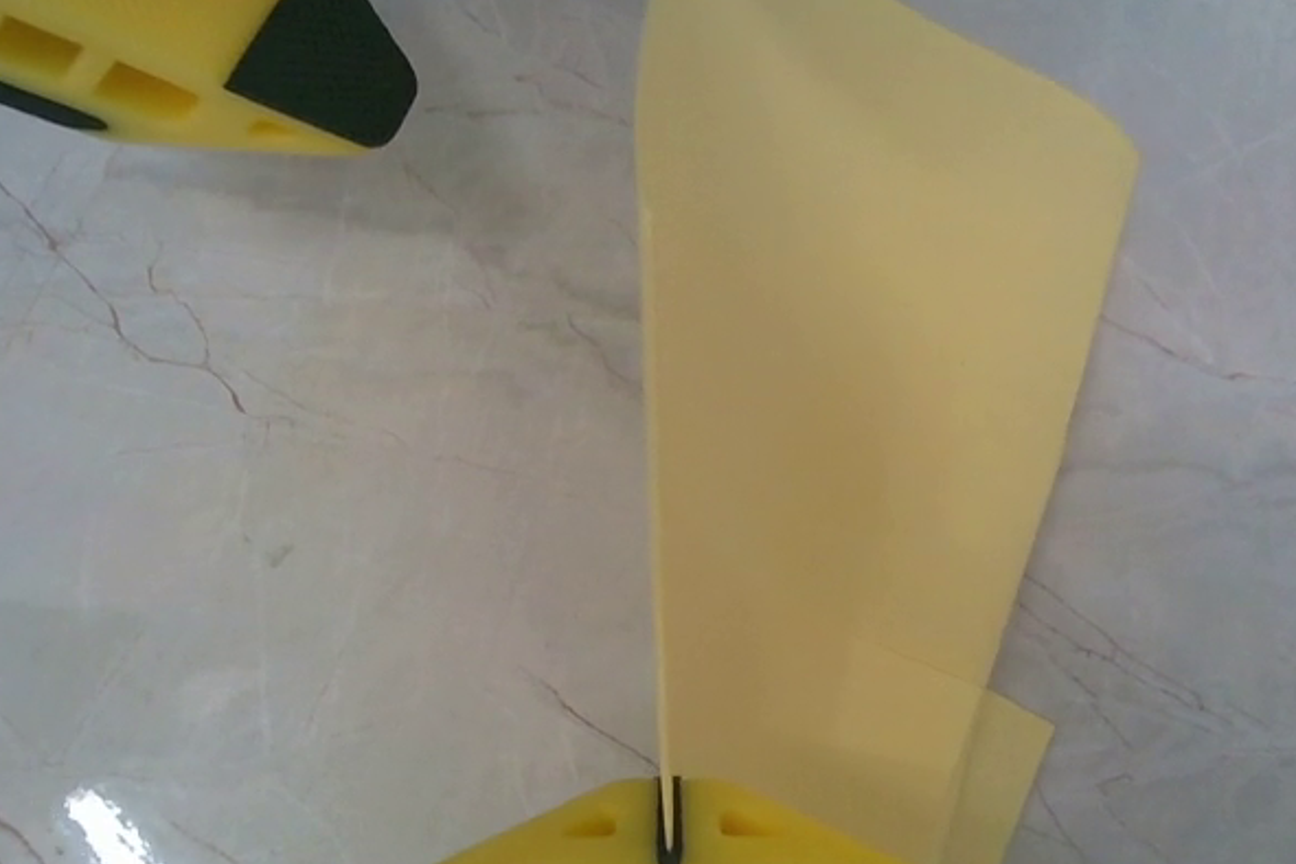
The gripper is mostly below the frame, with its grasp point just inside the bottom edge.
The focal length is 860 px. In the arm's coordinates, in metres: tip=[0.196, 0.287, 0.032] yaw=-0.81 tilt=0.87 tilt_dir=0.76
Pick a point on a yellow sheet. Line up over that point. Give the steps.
Yellow sheet: at (880, 211)
Where the gripper would land: (671, 840)
Error right in the picture ~ 0.037 m
Error up in the picture ~ 0.101 m
Picture right, in the arm's axes = (cos(yaw), sin(yaw)) = (cos(-0.81), sin(-0.81)) = (0.689, -0.724)
Picture up, in the arm's axes = (-sin(yaw), cos(yaw)) = (0.724, 0.689)
Move = error right * picture right + error up * picture up = 0.037 * (0.689, -0.724) + 0.101 * (0.724, 0.689) = (0.099, 0.043) m
New position = tip + move = (0.196, 0.287) + (0.099, 0.043) = (0.295, 0.330) m
Distance to move = sqrt(0.099**2 + 0.043**2) = 0.108 m
Lined up to begin with (within 0.02 m)? 0.108 >= 0.02, so no
